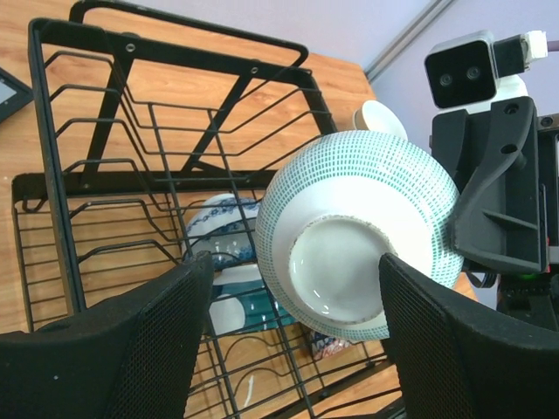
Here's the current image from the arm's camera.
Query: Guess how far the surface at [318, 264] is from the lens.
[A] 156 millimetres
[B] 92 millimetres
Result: [A]
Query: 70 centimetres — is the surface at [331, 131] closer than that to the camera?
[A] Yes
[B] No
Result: [A]
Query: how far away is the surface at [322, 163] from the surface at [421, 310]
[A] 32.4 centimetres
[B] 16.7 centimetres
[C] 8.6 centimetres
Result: [C]
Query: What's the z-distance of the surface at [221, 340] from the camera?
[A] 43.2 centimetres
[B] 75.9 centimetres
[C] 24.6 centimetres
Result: [A]
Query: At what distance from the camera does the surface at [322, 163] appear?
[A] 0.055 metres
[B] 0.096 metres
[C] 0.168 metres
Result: [C]
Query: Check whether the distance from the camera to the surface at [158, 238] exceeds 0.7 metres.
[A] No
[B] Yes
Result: [A]
